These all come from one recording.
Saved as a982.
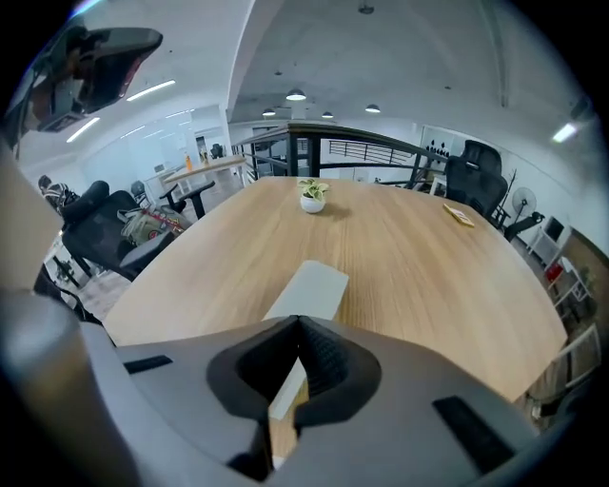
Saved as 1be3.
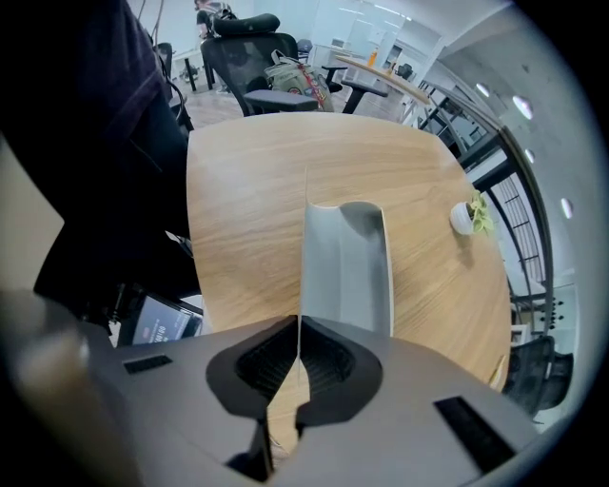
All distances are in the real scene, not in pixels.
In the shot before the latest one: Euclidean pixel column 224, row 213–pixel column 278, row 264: 0.27 m
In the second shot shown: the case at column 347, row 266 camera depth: 0.15 m
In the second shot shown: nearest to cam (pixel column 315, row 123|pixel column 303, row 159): pixel column 303, row 159
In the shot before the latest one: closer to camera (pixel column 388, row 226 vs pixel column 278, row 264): pixel column 278, row 264
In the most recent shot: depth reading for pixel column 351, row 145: 0.21 m
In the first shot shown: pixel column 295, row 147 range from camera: 0.69 m
